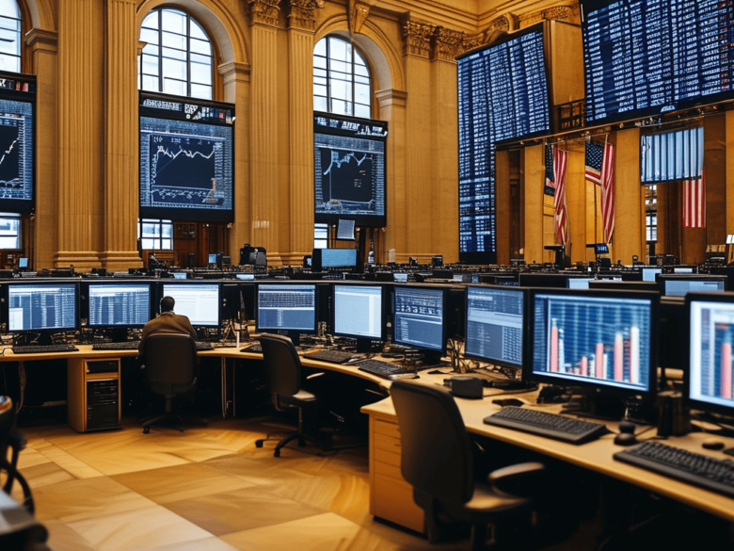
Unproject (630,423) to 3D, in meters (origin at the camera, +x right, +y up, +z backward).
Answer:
(1.01, -0.56, -2.68)

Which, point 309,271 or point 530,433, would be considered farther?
point 309,271

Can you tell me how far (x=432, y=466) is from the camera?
255 centimetres

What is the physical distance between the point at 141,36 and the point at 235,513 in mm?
11415

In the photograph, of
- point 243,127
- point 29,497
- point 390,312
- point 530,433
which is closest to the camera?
point 29,497

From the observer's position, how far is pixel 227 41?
1356 centimetres

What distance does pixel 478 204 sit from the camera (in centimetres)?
1566

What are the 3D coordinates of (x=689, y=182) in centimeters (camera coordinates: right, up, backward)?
(557, 161, -1221)

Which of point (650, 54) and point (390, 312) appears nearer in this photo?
point (390, 312)

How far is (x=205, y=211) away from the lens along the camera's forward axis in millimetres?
12776

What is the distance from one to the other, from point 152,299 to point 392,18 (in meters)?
12.3

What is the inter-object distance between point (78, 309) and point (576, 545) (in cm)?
401

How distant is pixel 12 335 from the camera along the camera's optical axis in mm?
5625

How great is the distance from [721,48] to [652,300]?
859 centimetres

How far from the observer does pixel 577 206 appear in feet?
49.4

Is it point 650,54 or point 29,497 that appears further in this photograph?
point 650,54

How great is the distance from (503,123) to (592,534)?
11.1m

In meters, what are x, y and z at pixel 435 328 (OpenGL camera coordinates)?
(0.41, -0.32, -4.21)

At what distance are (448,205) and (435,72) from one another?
10.5ft

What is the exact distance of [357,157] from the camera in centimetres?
1512

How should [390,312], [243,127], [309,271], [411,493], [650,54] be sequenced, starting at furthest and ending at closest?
[243,127] > [650,54] > [309,271] > [390,312] > [411,493]

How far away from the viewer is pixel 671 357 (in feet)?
9.63

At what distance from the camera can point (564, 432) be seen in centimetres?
259
